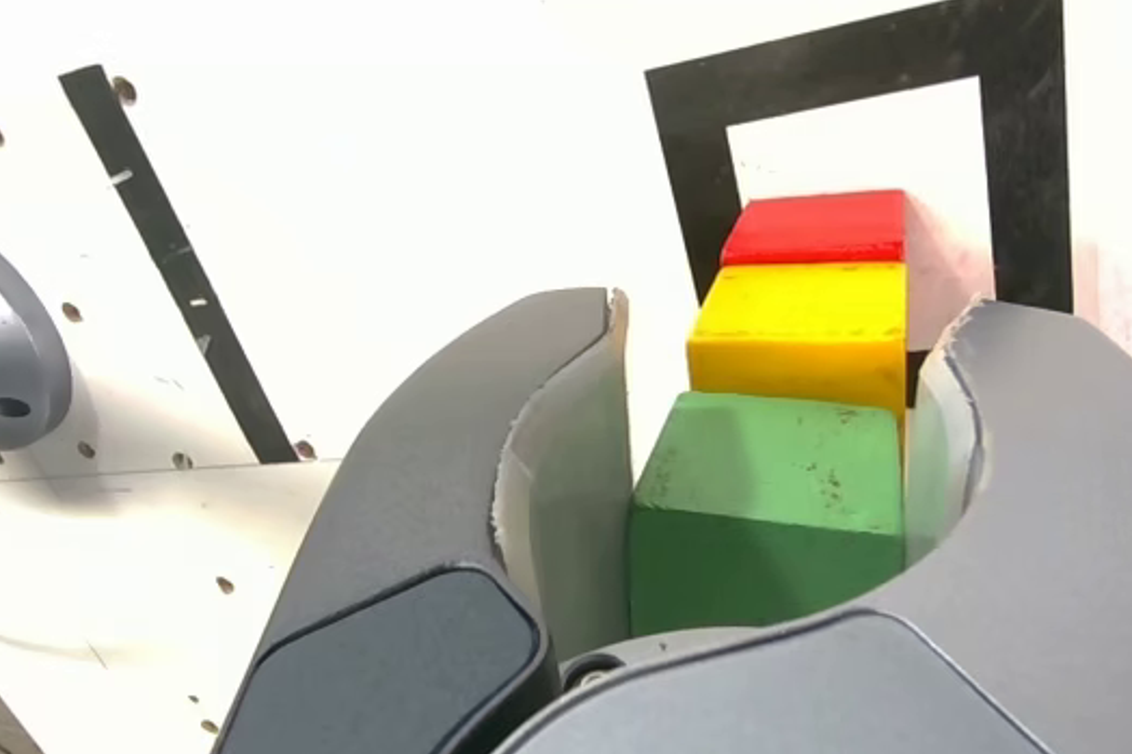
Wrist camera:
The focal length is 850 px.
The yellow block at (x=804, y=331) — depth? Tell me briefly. 14.5 centimetres.
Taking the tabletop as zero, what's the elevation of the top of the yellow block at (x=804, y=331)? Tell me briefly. Its top is 9.3 centimetres up.
